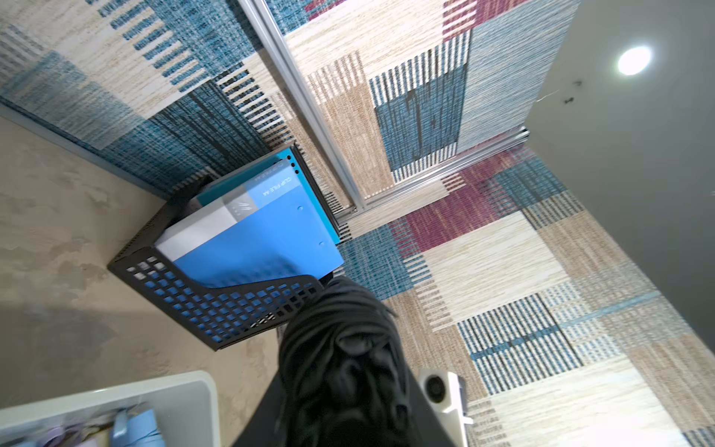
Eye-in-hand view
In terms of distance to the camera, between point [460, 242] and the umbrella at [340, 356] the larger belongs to point [460, 242].
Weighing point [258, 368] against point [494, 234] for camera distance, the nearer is point [258, 368].
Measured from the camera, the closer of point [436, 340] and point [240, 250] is point [240, 250].
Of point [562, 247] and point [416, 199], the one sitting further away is point [416, 199].
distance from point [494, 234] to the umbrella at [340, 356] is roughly thirty inches
